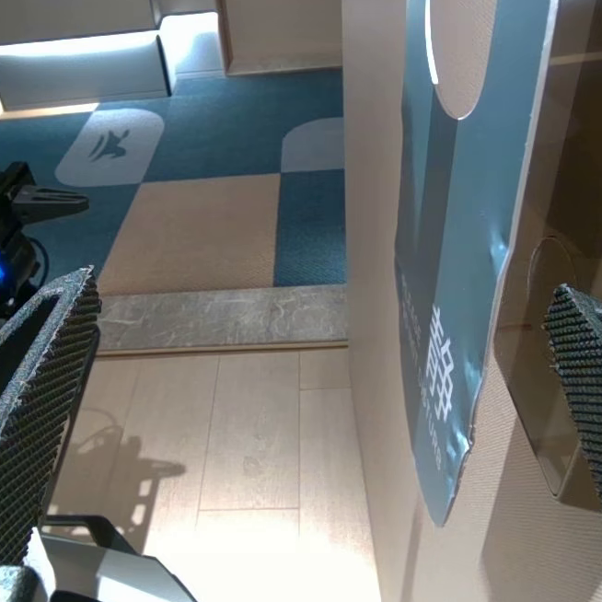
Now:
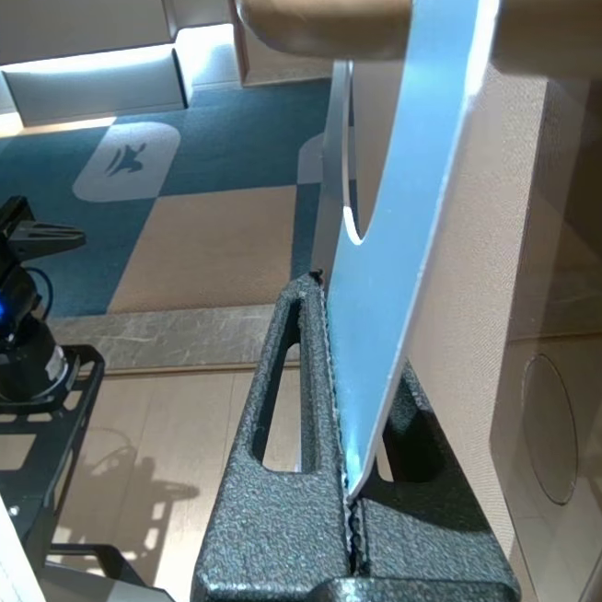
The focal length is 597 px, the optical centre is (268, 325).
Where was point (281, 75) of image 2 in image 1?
[264, 65]
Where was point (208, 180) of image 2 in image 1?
[192, 167]
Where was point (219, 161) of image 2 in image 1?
[203, 149]
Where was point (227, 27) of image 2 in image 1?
[212, 15]
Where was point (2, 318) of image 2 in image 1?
[2, 282]
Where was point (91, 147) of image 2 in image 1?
[73, 133]
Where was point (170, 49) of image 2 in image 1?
[154, 35]
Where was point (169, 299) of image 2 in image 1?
[154, 283]
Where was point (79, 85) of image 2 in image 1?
[61, 69]
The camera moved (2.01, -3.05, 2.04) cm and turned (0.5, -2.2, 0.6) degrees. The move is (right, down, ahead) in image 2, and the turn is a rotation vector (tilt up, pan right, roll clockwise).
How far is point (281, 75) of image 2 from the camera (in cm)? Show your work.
Same point in image 1: (264, 65)
Lens distortion: small
Without the rotation = (264, 65) rotated by (-0.5, 2.2, -0.6) degrees = (284, 71)
Parallax in y = 71 - 75 = -4 px, too small to triangulate
Depth by eye ≈ 335.1 cm
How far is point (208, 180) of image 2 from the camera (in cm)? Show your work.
Same point in image 1: (192, 167)
Lens distortion: small
Without the rotation = (192, 167) rotated by (-0.5, 2.2, -0.6) degrees = (214, 174)
Parallax in x = 214 - 208 = 6 px, too small to triangulate
Depth by eye ≈ 241.9 cm
